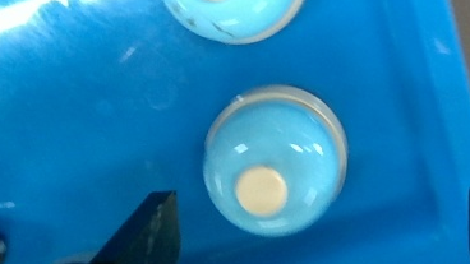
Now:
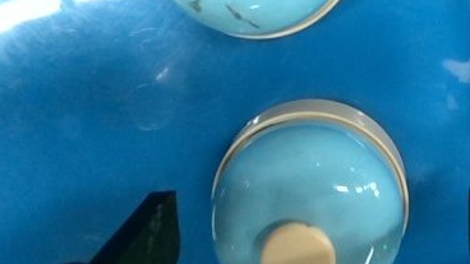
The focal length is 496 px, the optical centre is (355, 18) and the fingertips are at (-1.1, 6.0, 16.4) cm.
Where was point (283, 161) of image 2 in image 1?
[254, 128]
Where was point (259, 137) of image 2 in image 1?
[238, 112]
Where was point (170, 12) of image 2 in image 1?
[173, 23]
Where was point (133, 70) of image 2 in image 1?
[146, 64]
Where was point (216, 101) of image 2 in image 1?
[208, 87]
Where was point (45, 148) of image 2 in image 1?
[85, 123]
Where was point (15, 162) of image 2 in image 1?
[64, 133]
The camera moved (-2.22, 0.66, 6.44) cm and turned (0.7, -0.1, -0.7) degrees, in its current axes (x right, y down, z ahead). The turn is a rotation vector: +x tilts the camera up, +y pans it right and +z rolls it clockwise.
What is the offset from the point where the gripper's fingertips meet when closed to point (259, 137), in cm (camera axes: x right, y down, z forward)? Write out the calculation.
Same point in image 1: (238, 112)
Lens distortion: small
With the camera's turn undone = (238, 112) rotated by (-0.7, 0.1, 0.7) degrees = (237, 117)
Shift in x = 237 - 259 = -22 px
Pixels from centre = 237 - 355 = -118 px
Depth = (focal length * move right - pixels from centre * move ahead) / shift = (496 * (-2.22) - (-118) * 6.44) / (-22) = (-1101.12 - (-759.92)) / (-22) = -341.2 / (-22) = 15.5 cm
Right of the camera = (x - centre x) * depth / focal length = (259 - 355) * 15.5 / 496 = -3.0 cm
Down from the camera = (y - centre y) * depth / focal length = (137 - 18) * 15.5 / 496 = 3.7 cm
From the fingertips = (right, down, depth) - fingertips = (-3.0, 3.7, 15.5) - (-1.1, 6.0, 16.4) = (-1.9, -2.3, -0.9) cm
If I closed now, would that point be between the fingertips? no
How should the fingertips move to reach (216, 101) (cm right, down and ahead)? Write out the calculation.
Same point in image 1: (208, 87)
Lens distortion: small, but the parallax is too slight for a reliable depth
Depth by eye ≈ 16.7 cm
Right of the camera = (x - centre x) * depth / focal length = (216 - 355) * 16.7 / 496 = -4.7 cm
Down from the camera = (y - centre y) * depth / focal length = (101 - 18) * 16.7 / 496 = 2.8 cm
From the fingertips = (right, down, depth) - fingertips = (-4.7, 2.8, 16.7) - (-1.1, 6.0, 16.4) = (-3.6, -3.2, 0.3) cm
If I closed now, would that point be between the fingertips? no
